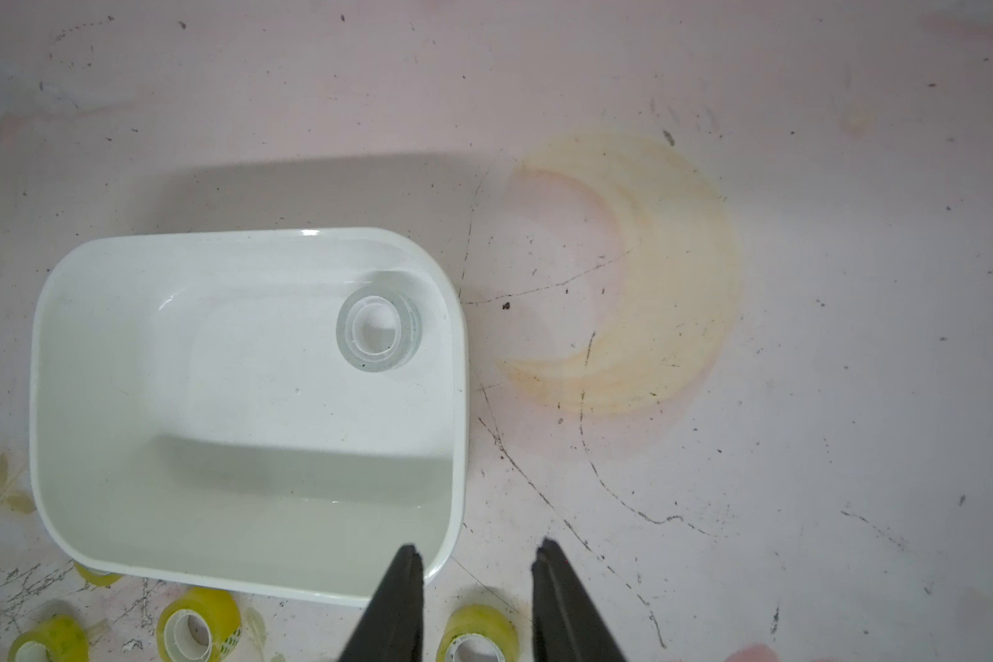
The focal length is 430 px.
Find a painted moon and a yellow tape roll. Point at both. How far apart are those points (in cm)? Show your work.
Painted moon: pixel (658, 343), depth: about 23.6 cm
Yellow tape roll: pixel (198, 623), depth: about 29.0 cm
Offset in the image plane: about 34.2 cm
Depth offset = 29.0 - 23.6 = 5.4 cm
Total distance = sqrt(offset in the image plane^2 + depth offset^2) = sqrt(34.2^2 + 5.4^2) = 34.6 cm
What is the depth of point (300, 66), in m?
0.278
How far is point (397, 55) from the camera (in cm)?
26.6
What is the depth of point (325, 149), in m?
0.275
